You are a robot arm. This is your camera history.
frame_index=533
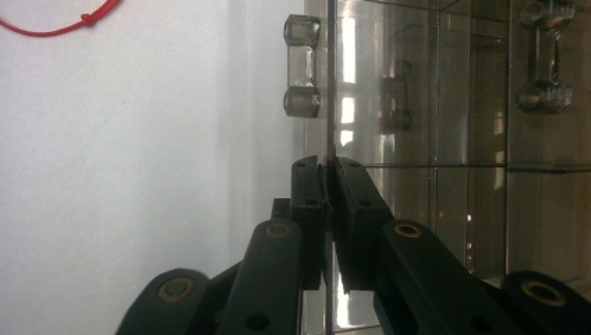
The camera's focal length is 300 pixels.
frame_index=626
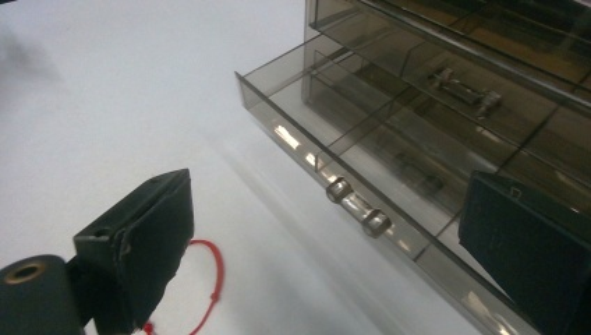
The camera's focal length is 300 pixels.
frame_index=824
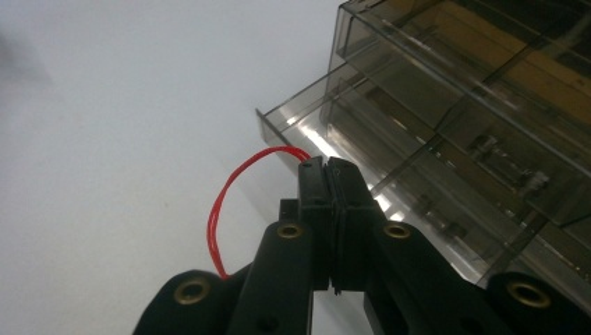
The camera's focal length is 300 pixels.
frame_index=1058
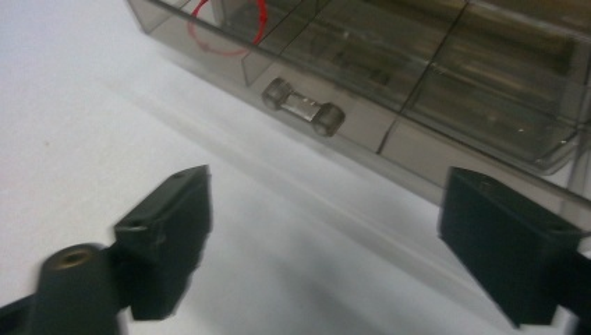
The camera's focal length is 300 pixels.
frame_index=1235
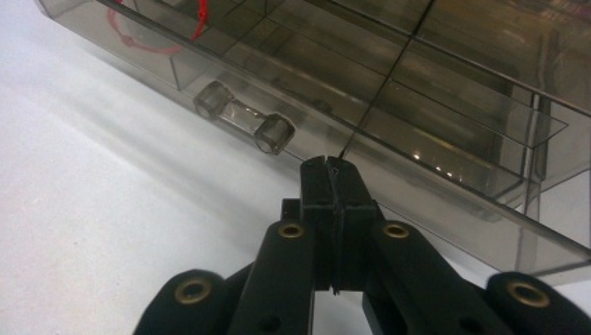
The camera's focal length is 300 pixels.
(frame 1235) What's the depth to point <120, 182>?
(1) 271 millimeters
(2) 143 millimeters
(2) 143 millimeters
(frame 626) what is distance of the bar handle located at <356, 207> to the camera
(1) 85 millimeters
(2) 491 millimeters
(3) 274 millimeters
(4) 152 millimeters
(4) 152 millimeters
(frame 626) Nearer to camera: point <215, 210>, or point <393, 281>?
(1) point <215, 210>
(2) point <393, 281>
(2) point <393, 281>
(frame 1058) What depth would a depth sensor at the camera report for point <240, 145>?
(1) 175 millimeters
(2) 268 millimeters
(1) 175 millimeters
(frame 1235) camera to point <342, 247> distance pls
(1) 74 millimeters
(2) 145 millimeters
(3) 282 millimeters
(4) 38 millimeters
(1) 74 millimeters
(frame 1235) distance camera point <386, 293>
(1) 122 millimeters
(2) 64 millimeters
(2) 64 millimeters
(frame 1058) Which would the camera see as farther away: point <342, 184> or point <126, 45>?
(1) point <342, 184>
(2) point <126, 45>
(2) point <126, 45>
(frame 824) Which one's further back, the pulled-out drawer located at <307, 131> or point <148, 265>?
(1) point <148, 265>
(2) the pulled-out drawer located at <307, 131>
(2) the pulled-out drawer located at <307, 131>
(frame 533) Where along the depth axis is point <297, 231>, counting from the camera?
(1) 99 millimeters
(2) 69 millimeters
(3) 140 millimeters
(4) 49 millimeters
(2) 69 millimeters
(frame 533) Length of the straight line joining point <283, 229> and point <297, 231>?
3 millimeters
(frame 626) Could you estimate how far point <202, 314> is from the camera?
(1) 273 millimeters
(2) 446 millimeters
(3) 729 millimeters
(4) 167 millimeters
(4) 167 millimeters
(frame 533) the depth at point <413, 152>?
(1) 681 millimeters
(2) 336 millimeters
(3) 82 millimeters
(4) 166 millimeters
(4) 166 millimeters
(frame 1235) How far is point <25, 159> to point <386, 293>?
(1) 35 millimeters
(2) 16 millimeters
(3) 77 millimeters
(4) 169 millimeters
(4) 169 millimeters
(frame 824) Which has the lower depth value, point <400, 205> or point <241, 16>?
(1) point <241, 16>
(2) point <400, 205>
(2) point <400, 205>
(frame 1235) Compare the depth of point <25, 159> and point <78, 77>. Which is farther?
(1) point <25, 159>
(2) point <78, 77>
(2) point <78, 77>
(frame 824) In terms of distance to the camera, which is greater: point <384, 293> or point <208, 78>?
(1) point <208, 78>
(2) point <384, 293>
(1) point <208, 78>
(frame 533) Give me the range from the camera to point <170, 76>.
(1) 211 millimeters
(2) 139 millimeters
(2) 139 millimeters
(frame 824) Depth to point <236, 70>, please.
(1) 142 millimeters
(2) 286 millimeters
(2) 286 millimeters
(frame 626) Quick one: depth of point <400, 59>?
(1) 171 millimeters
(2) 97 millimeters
(1) 171 millimeters
